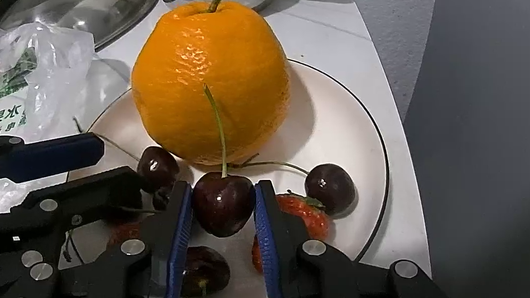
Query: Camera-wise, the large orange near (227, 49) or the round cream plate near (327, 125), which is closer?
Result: large orange
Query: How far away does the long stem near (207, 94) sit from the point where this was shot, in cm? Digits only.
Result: 13.6
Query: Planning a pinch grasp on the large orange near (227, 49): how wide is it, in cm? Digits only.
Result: 8.4
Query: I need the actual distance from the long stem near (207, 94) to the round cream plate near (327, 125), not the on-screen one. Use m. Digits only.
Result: 0.096
